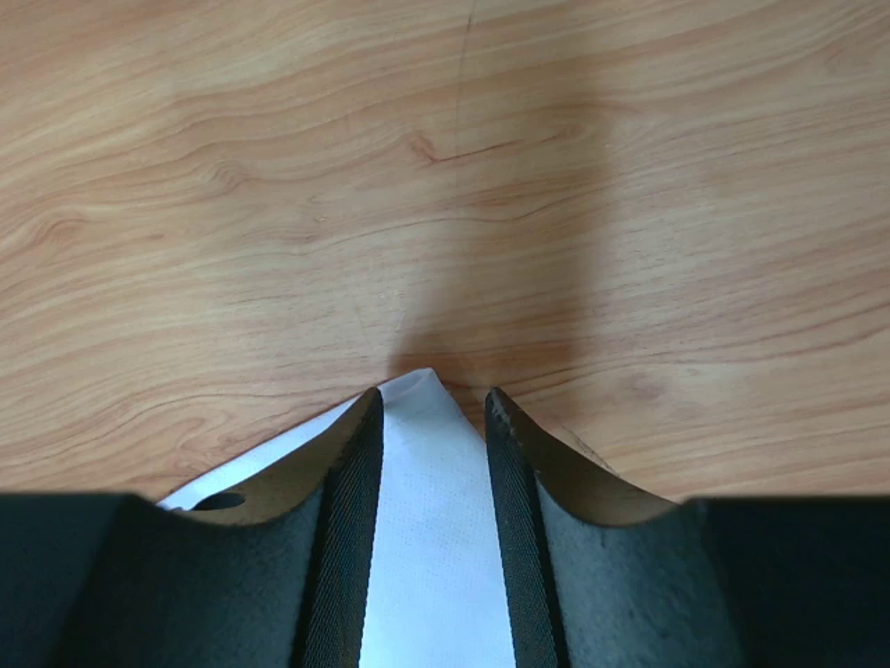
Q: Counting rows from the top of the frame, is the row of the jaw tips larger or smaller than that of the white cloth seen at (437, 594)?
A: Smaller
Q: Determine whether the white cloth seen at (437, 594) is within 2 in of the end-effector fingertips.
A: No
